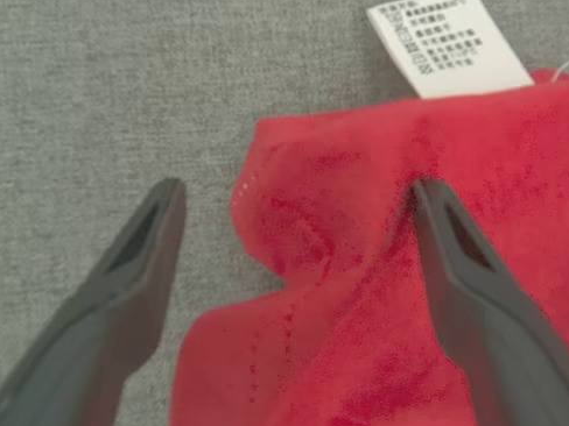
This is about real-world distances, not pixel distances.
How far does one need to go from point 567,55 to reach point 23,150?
0.124 metres

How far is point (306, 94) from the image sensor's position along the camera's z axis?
0.124 meters

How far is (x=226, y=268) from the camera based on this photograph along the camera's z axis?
0.125 meters

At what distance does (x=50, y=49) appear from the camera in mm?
119

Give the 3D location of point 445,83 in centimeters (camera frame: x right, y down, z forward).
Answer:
(3.2, -2.6, 11.2)

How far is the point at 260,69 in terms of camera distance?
0.123 meters

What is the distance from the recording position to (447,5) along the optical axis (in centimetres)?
11.5

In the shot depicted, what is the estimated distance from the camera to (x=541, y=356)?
6.9 cm

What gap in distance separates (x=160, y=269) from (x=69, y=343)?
19mm

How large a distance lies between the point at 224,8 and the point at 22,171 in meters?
0.055

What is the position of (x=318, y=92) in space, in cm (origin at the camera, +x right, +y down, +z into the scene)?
(0.7, -2.7, 12.4)

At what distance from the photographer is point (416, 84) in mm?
111

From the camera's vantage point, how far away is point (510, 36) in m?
0.128

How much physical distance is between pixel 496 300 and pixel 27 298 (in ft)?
0.303

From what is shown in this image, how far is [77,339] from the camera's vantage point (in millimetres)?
74

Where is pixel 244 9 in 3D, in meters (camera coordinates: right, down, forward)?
(-0.009, -0.045, 0.122)
